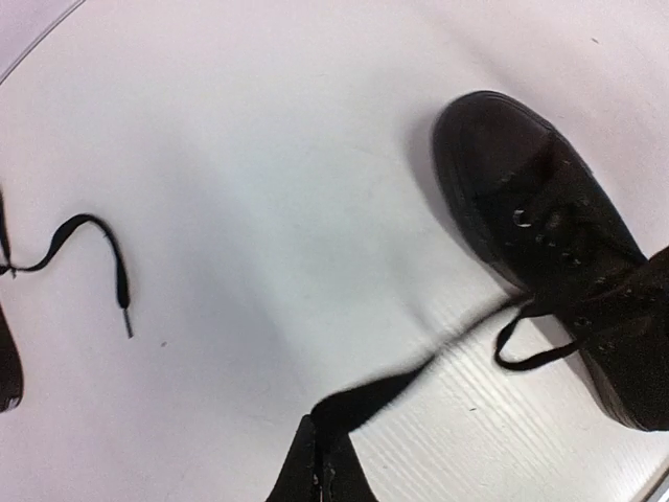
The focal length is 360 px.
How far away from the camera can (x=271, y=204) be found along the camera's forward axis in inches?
8.17

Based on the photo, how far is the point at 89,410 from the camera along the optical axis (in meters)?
0.193

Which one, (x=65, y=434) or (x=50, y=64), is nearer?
(x=65, y=434)

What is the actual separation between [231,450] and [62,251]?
0.607 ft

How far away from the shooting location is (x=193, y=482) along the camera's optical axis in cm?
18.1

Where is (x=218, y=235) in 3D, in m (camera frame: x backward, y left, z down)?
(-0.207, 0.064, -0.005)

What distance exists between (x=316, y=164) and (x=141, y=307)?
0.465 ft

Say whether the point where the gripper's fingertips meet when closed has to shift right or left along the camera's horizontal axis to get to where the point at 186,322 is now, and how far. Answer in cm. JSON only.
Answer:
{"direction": "left", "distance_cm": 8.4}

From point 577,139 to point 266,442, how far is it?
0.285 meters

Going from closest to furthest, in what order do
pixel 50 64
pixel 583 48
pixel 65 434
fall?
pixel 65 434
pixel 583 48
pixel 50 64

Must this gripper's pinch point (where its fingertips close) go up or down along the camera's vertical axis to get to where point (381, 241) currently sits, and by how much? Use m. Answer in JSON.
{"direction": "up", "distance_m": 0.054}

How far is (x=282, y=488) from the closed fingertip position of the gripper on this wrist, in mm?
36

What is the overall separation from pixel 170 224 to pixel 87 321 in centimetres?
9.4

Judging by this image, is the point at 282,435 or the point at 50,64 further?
the point at 50,64

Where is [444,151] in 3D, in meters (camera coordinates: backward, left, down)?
(-0.169, -0.060, -0.047)

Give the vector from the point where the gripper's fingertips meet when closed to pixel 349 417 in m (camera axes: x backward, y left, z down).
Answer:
(-0.089, -0.013, 0.045)

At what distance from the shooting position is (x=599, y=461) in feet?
0.528

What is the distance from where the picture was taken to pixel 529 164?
15.4 cm

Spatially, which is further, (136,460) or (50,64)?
(50,64)

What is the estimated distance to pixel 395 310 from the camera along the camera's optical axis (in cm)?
19.2

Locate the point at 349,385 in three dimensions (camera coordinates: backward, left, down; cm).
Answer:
(-18.6, -1.3, 7.8)

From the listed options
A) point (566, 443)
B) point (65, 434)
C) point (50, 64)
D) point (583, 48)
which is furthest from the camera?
point (50, 64)

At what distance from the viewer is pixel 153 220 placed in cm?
21.2

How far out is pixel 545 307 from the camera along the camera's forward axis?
6.31 inches

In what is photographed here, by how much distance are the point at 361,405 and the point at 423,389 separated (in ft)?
0.119

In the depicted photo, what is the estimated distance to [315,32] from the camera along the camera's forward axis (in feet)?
0.749

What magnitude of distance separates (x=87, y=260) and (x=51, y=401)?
11.5cm
